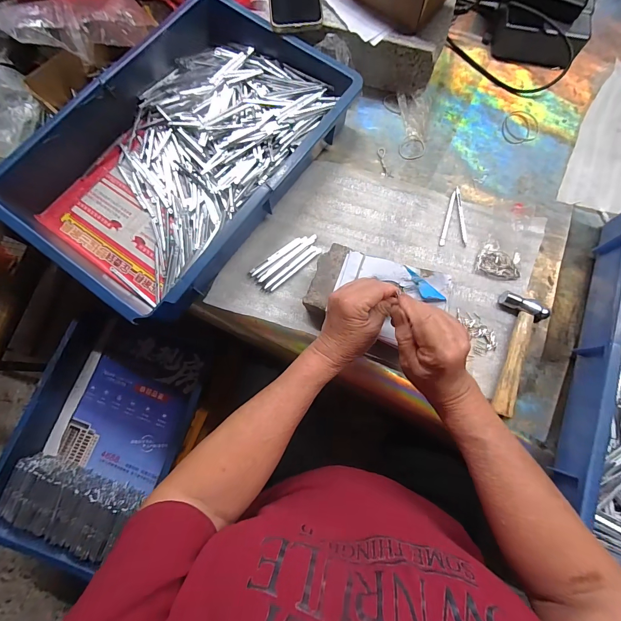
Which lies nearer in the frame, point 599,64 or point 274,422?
point 274,422

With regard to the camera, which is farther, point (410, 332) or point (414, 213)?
point (414, 213)

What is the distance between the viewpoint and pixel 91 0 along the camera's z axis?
431 mm

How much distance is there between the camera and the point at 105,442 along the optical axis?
2.132 ft

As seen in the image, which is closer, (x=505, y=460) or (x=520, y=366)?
(x=505, y=460)

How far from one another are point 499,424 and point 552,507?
0.070m

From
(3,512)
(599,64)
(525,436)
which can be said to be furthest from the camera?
(3,512)

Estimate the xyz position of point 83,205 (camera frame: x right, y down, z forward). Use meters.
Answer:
(-0.319, -0.149, 0.458)

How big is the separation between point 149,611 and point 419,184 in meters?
0.515

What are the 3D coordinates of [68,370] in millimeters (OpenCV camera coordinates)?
(-472, 115, 649)

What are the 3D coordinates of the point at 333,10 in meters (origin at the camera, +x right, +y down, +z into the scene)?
(0.032, -0.415, 0.431)

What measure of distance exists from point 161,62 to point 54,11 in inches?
4.72

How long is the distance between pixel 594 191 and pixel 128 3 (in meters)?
0.729

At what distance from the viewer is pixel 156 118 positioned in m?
0.474

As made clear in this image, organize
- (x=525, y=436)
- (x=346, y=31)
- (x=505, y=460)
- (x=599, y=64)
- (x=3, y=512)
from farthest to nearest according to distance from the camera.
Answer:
(x=3, y=512) → (x=599, y=64) → (x=346, y=31) → (x=525, y=436) → (x=505, y=460)

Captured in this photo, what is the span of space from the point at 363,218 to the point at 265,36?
29.2cm

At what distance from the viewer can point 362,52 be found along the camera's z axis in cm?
45.2

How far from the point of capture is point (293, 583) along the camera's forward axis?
20.4cm

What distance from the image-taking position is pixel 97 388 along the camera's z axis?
0.671 m

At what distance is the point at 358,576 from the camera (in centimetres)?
21.6

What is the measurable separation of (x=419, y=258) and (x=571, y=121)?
0.338 meters

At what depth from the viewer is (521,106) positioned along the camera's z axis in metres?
0.486

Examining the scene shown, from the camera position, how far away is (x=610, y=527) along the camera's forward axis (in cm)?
33.6
